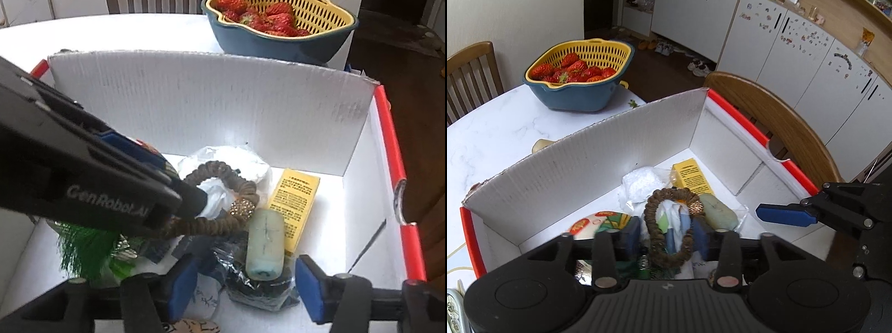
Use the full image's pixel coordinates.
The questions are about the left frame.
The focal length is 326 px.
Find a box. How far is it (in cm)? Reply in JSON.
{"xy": [355, 146], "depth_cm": 26.9}
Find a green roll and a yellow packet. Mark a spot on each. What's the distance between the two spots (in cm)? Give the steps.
Green roll: pixel (266, 244), depth ≈ 19.6 cm
Yellow packet: pixel (294, 207), depth ≈ 24.0 cm
Gap across the image ≈ 3.1 cm
Depth gap = 24.0 - 19.6 = 4.4 cm
Total distance = sqrt(gap across the image^2 + depth gap^2) = sqrt(3.1^2 + 4.4^2) = 5.4 cm
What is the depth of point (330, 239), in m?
0.26
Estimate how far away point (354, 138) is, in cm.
26.4
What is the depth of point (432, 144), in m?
1.51
